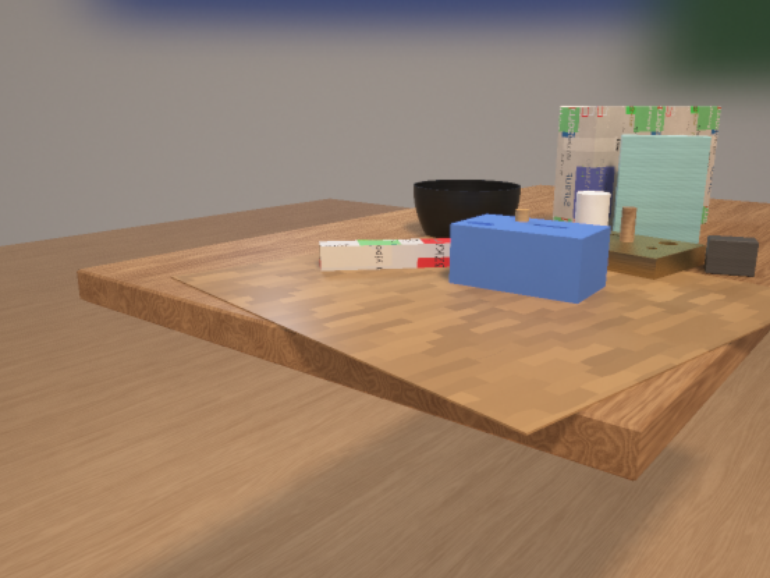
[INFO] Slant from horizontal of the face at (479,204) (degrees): 84
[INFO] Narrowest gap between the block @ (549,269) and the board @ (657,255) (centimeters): 5.1
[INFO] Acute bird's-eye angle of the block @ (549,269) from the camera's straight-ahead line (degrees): 55
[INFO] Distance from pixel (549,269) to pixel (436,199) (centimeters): 24.5
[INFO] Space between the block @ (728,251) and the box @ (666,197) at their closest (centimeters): 7.1
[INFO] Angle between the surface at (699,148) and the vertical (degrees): 0
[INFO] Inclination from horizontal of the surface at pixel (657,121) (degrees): 90
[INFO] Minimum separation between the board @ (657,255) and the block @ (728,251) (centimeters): 0.5
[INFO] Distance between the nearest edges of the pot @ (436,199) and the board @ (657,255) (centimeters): 9.2
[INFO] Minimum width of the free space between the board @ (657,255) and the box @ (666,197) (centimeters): 0.5
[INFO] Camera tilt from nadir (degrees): 75
